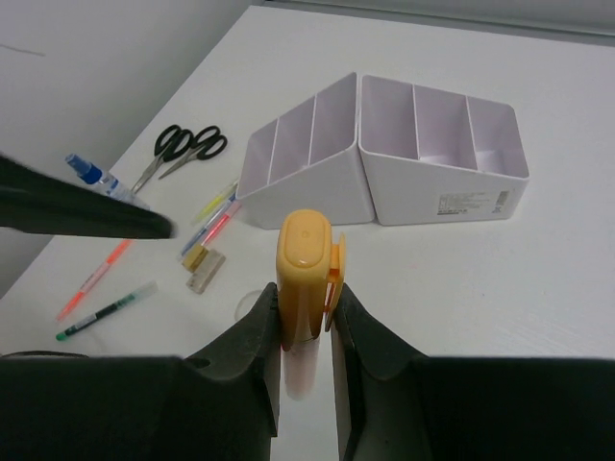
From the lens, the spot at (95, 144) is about 65.2cm away.
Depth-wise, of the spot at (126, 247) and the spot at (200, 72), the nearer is the spot at (126, 247).
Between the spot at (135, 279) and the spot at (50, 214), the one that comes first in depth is the spot at (50, 214).
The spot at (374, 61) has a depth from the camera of 55.4cm.
